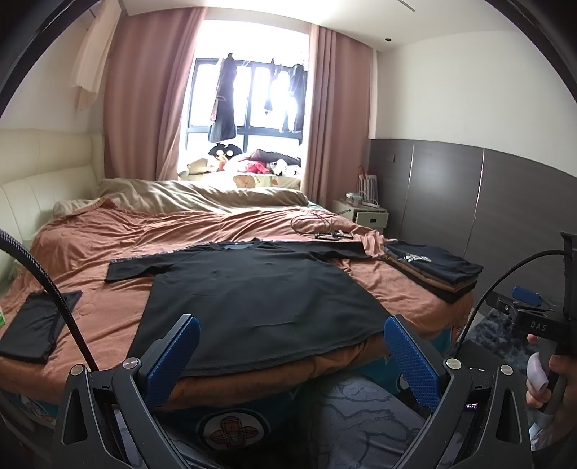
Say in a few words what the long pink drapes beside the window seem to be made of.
woven fabric
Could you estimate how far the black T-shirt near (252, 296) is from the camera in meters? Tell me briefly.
The black T-shirt near (252, 296) sits about 0.53m away.
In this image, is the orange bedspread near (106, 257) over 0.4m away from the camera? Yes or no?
Yes
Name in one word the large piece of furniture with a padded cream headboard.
bed
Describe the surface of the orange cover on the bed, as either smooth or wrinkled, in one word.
wrinkled
